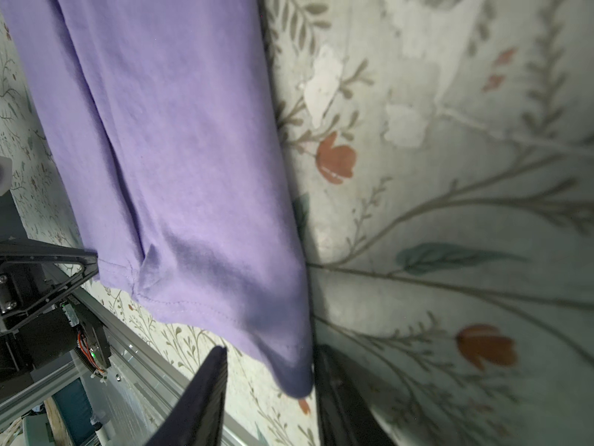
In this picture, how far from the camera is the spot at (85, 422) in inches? Approximately 25.0 inches
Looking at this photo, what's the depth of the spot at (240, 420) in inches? Approximately 6.0 inches
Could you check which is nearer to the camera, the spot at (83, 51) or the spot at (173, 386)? The spot at (83, 51)
